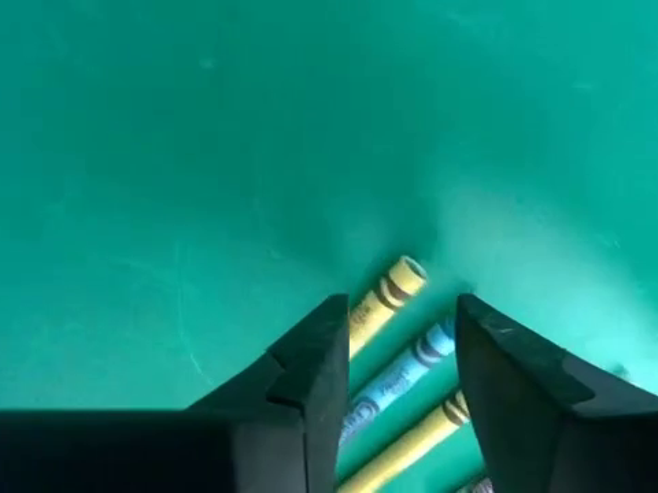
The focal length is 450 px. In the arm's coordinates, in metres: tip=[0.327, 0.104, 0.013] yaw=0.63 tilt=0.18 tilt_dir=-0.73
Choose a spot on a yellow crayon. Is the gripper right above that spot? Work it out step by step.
Yellow crayon: at (385, 300)
Spot straight below the gripper: (408, 294)
Gap right in the picture ~ -0.005 m
Gap up in the picture ~ -0.002 m
Picture right, in the arm's axes = (cos(yaw), sin(yaw)) = (cos(0.63), sin(0.63)) = (0.808, 0.589)
Picture up, in the arm's axes = (-sin(yaw), cos(yaw)) = (-0.589, 0.808)
Move = gap right * picture right + gap up * picture up = -0.005 * (0.808, 0.589) + (-0.002) * (-0.589, 0.808) = (-0.003, -0.005) m
Target = tip + move = (0.327, 0.104) + (-0.003, -0.005) = (0.324, 0.099) m
Length of the move = sqrt((-0.003)**2 + (-0.005)**2) = 0.006 m
Lined up (within 0.02 m)? 0.006 < 0.02, so yes
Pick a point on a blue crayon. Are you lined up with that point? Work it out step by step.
Blue crayon: at (405, 373)
Spot straight below the gripper: (408, 294)
Gap right in the picture ~ 0.001 m
Gap up in the picture ~ -0.028 m
Picture right, in the arm's axes = (cos(yaw), sin(yaw)) = (cos(0.63), sin(0.63)) = (0.808, 0.589)
Picture up, in the arm's axes = (-sin(yaw), cos(yaw)) = (-0.589, 0.808)
Move = gap right * picture right + gap up * picture up = 0.001 * (0.808, 0.589) + (-0.028) * (-0.589, 0.808) = (0.017, -0.022) m
Target = tip + move = (0.327, 0.104) + (0.017, -0.022) = (0.344, 0.082) m
Length of the move = sqrt(0.017**2 + (-0.022)**2) = 0.028 m
Lined up (within 0.02 m)? 0.028 >= 0.02, so no
